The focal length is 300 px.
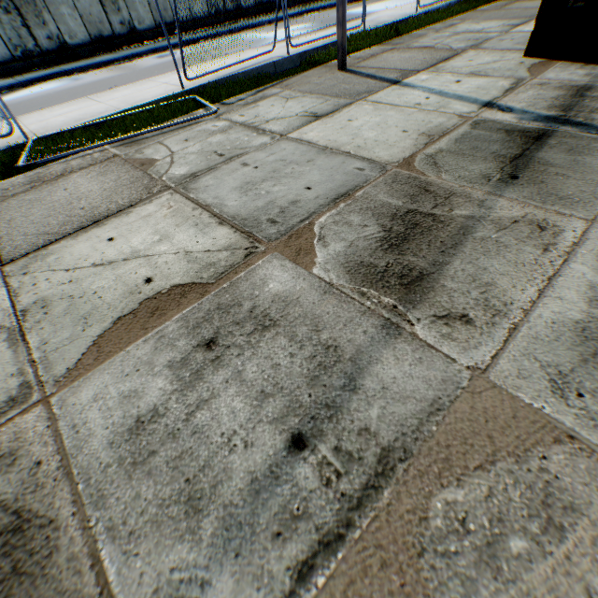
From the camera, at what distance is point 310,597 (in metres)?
1.21

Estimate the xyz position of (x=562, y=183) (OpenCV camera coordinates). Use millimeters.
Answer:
(2612, -1142, 2959)

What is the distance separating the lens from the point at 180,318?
92.3 inches

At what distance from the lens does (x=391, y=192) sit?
127 inches

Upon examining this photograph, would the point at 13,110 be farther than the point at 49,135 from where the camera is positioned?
Yes

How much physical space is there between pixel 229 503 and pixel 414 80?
7461mm

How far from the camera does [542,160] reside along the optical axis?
3.31 metres

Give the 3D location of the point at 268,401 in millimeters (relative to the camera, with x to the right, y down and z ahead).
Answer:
(-182, 615, 1797)

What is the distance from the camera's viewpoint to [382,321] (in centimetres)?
209

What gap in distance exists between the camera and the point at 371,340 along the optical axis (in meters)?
2.00

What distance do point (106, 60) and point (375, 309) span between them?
63.9 ft

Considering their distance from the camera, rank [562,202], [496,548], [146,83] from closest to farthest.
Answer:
[496,548] → [562,202] → [146,83]

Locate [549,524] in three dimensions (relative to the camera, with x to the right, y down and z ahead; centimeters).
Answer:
(107, 96, 127)

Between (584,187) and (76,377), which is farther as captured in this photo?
(584,187)

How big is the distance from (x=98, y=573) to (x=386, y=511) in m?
1.33

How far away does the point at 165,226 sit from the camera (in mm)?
3307

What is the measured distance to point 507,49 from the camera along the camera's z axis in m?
6.71

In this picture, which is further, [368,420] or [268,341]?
[268,341]

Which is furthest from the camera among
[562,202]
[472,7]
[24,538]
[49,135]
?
[472,7]

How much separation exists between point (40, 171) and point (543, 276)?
699 centimetres

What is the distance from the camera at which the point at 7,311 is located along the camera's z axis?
8.69ft

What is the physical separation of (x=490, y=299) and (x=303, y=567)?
1.94 m

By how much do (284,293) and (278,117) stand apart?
175 inches
